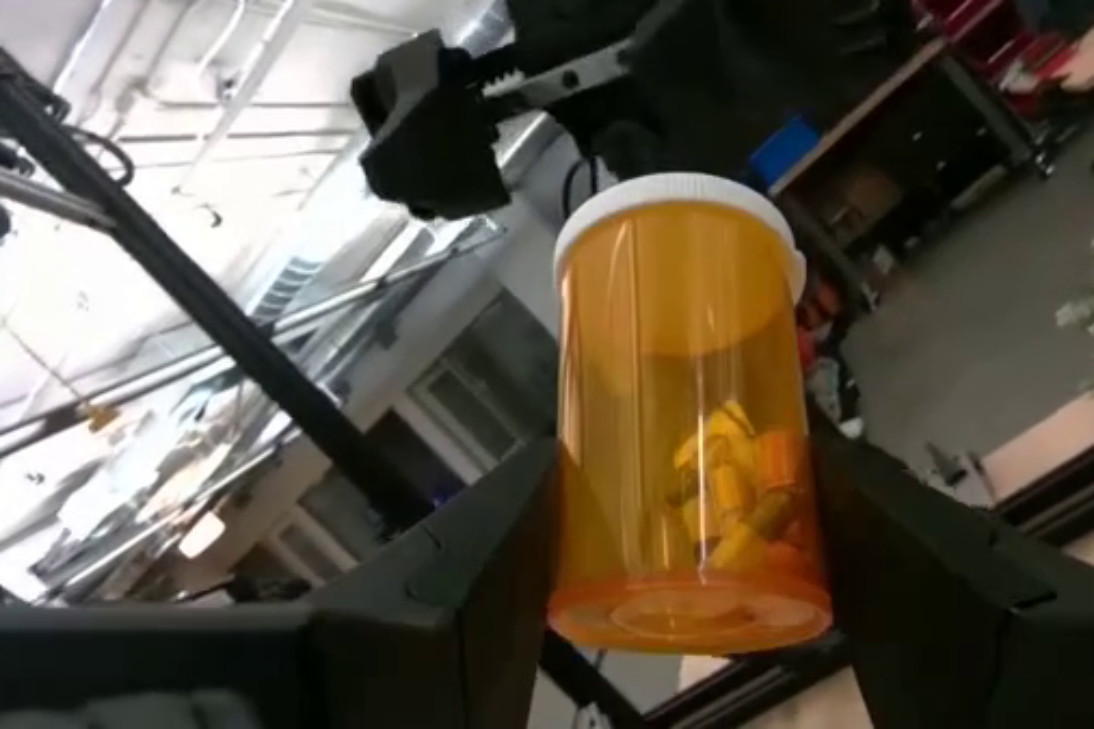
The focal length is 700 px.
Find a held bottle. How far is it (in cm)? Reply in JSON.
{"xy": [682, 435], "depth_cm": 9.2}
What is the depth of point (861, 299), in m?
4.185
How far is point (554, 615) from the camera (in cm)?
9.4
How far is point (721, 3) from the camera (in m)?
0.176
